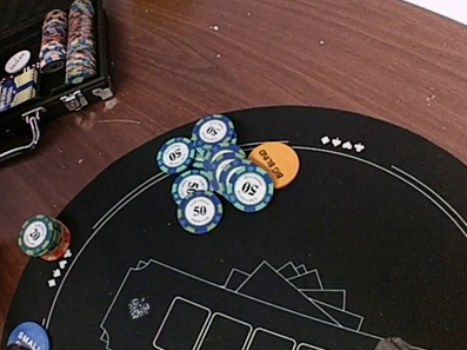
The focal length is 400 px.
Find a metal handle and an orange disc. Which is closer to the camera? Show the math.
Metal handle: at (32, 118), depth ≈ 45.0 cm
Orange disc: at (278, 159), depth ≈ 35.6 cm
Compare the depths: 35.6 < 45.0
Answer: orange disc
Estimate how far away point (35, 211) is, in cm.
40.3
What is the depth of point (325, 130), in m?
0.36
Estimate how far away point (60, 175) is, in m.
0.42
